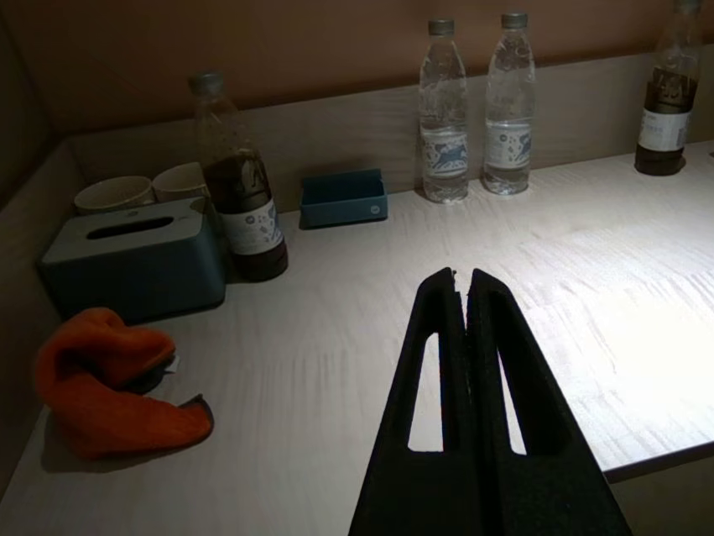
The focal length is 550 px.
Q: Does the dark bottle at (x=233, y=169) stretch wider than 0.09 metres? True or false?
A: False
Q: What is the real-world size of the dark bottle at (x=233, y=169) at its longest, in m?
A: I make the dark bottle at (x=233, y=169) about 0.229 metres.
